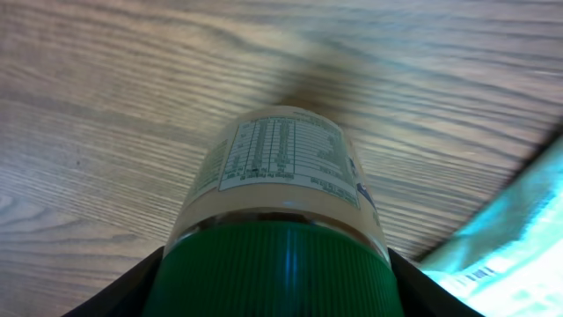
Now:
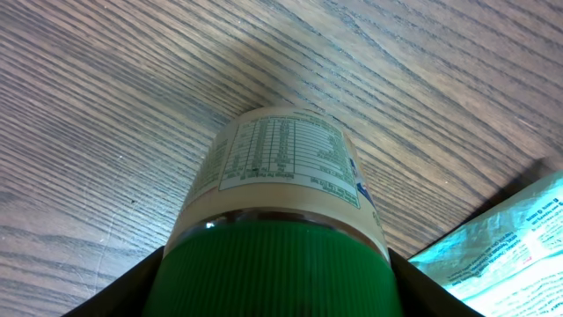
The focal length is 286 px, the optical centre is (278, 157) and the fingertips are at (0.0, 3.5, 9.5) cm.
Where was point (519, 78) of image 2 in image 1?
[519, 32]
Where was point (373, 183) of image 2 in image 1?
[394, 170]
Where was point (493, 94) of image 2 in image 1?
[492, 57]
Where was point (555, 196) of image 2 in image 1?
out of view
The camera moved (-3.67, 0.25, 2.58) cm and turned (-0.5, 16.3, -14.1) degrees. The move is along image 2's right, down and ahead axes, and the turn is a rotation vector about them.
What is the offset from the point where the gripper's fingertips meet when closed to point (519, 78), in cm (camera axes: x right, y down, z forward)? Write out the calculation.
Same point in image 1: (519, 32)
Lens distortion: small
With the camera's turn undone = (519, 32) rotated by (0.5, -16.3, 14.1) degrees = (423, 94)
Disparity in x = 423 - 519 = -96 px
Pixels from centre = 423 - 278 = 145 px
Depth = (focal length * move right - pixels from centre * move ahead) / disparity = (286 * (-3.67) - 145 * 2.58) / (-96) = (-1049.62 - 374.1) / (-96) = -1423.72 / (-96) = 14.8 cm
Right of the camera = (x - centre x) * depth / focal length = (519 - 278) * 14.8 / 286 = 12.5 cm
Down from the camera = (y - centre y) * depth / focal length = (78 - 157) * 14.8 / 286 = -4.1 cm
Offset = (right, down, depth) - fingertips = (12.5, -4.1, 14.8) - (0.0, 3.5, 9.5) = (12.5, -7.6, 5.3) cm
Between the fingers? no
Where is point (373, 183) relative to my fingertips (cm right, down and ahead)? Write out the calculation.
Same point in image 1: (394, 170)
Lens distortion: small
With the camera's turn undone = (394, 170) rotated by (0.5, -16.3, 14.1) degrees = (302, 183)
Disparity in x = 302 - 373 = -71 px
Pixels from centre = 302 - 278 = 24 px
Depth = (focal length * move right - pixels from centre * move ahead) / disparity = (286 * (-3.67) - 24 * 2.58) / (-71) = (-1049.62 - 61.92) / (-71) = -1111.54 / (-71) = 15.7 cm
Right of the camera = (x - centre x) * depth / focal length = (373 - 278) * 15.7 / 286 = 5.2 cm
Down from the camera = (y - centre y) * depth / focal length = (183 - 157) * 15.7 / 286 = 1.4 cm
Offset = (right, down, depth) - fingertips = (5.2, 1.4, 15.7) - (0.0, 3.5, 9.5) = (5.2, -2.1, 6.2) cm
Between the fingers? no
